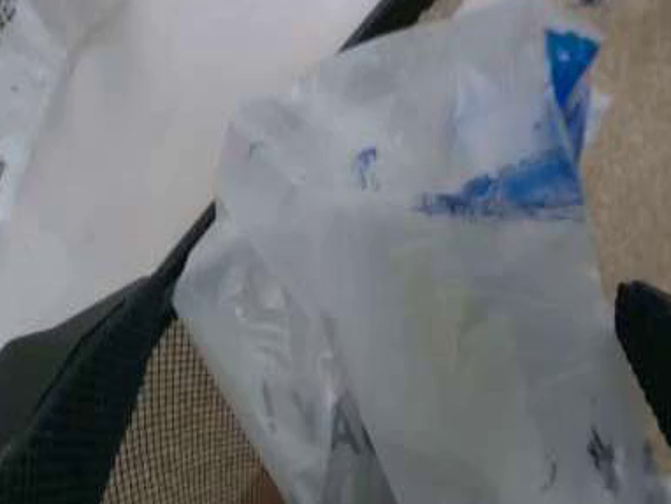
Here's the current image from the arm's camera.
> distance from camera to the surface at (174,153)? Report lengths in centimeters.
52.3 cm
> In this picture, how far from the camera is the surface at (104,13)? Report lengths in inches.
17.3 in
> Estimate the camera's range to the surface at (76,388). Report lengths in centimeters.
9.1 cm
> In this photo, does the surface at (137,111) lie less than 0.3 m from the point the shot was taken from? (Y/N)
N
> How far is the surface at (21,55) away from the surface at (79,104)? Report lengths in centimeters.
6.1 cm
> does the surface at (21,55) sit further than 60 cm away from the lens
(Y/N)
N
